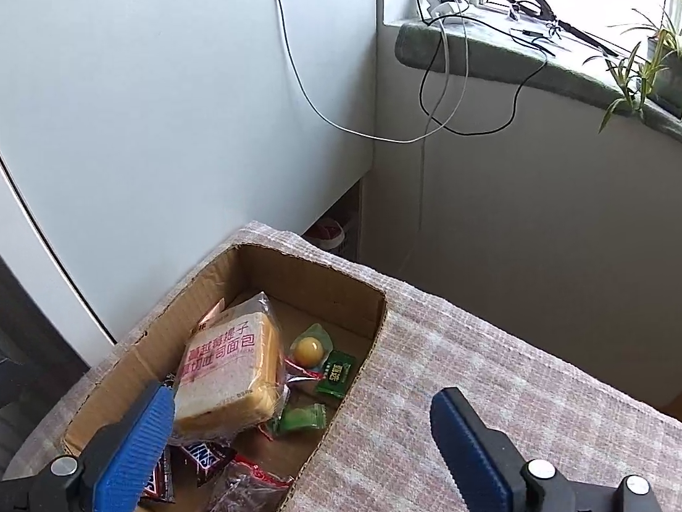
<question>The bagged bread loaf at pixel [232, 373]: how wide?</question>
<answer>8.5 cm</answer>
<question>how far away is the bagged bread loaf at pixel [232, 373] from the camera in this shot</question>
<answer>26.4 cm</answer>
